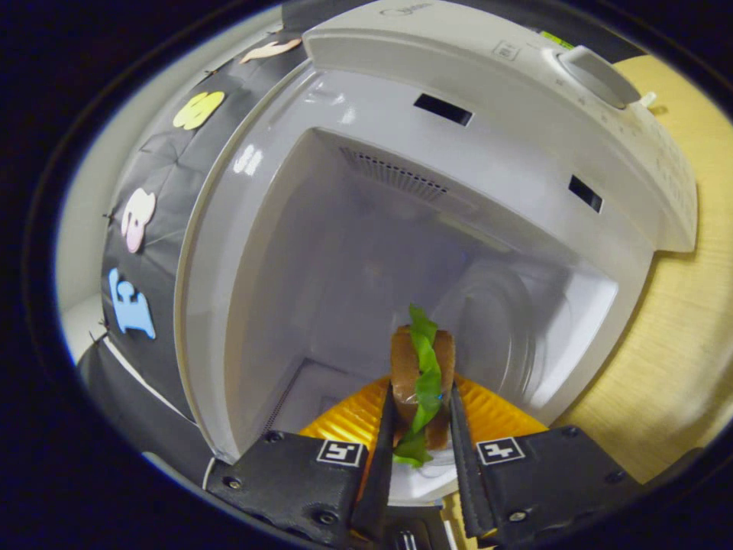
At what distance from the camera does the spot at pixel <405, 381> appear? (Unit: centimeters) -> About 10.3 cm.
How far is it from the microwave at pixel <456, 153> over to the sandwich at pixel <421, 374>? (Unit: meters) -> About 0.105 m.
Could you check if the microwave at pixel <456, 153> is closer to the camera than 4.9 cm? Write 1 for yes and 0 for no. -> 0
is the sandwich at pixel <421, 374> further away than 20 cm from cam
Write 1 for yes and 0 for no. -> 0
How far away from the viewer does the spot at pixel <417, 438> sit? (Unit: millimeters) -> About 89 mm.
